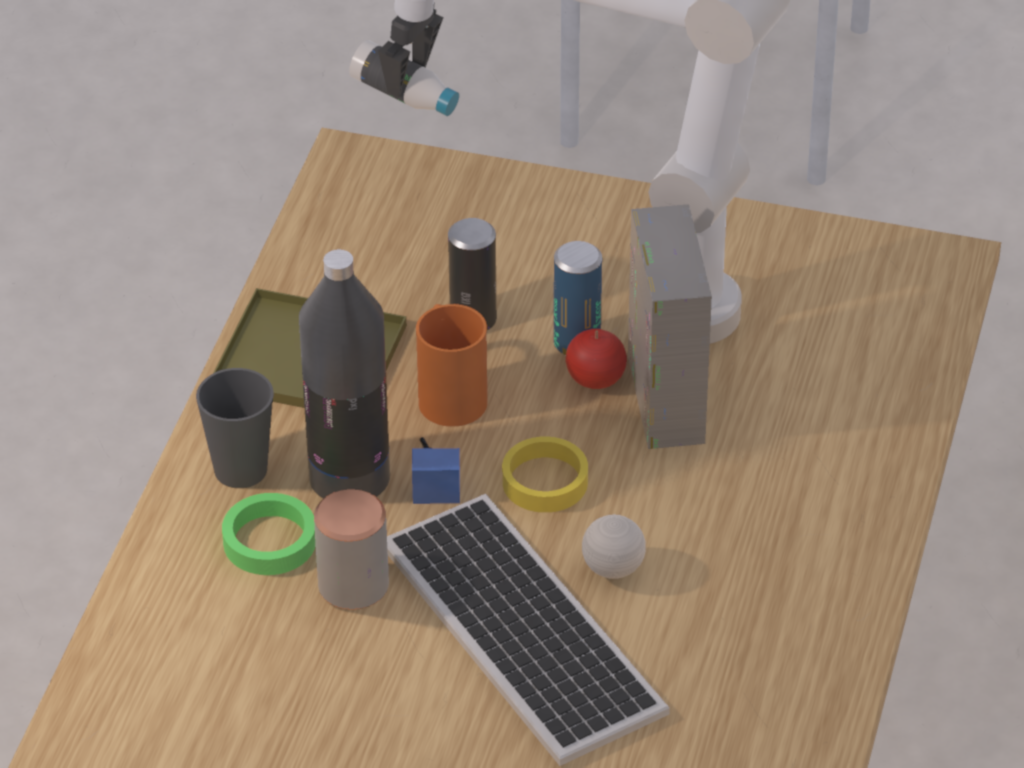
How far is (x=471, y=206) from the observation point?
4.156m

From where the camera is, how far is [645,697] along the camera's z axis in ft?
11.718

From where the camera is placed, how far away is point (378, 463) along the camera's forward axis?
377.6cm

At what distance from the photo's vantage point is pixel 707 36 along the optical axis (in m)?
3.680

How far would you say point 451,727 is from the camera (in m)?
3.566

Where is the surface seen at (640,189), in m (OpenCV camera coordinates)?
(0.151, -0.229, 4.177)

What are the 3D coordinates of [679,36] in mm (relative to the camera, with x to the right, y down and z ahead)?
(263, -546, 5570)

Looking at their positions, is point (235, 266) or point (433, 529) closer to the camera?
point (433, 529)

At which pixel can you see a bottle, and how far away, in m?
(344, 383), 3.675 m

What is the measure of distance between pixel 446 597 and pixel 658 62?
2.006 meters

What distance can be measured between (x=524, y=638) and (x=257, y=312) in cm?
59.7

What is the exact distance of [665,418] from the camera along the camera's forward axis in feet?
12.557

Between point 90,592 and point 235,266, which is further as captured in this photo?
point 235,266

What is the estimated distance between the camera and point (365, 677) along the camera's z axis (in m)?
3.616

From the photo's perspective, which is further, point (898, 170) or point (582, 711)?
point (898, 170)

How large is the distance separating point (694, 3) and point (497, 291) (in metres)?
0.523

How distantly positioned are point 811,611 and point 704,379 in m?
0.287

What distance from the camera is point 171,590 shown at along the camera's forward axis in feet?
12.161
